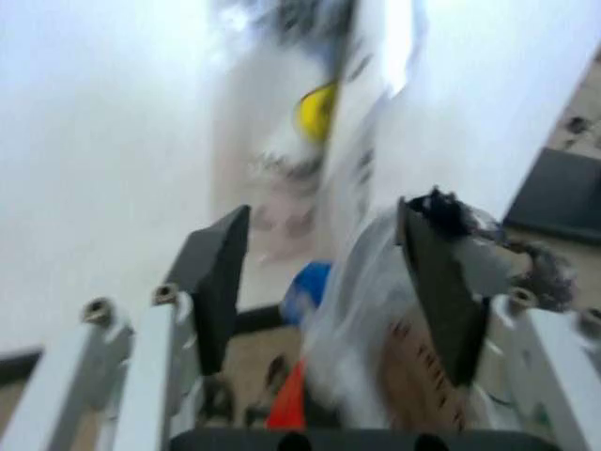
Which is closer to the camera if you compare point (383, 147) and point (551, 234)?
point (383, 147)
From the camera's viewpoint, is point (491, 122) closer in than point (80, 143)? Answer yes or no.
no
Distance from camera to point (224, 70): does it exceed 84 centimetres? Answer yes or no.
no
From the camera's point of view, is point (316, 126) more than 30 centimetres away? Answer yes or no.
yes
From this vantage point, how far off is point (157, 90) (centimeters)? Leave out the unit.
34.1
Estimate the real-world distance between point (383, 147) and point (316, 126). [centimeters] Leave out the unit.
14.9
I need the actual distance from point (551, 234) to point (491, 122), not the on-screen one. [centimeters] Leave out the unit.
62.3
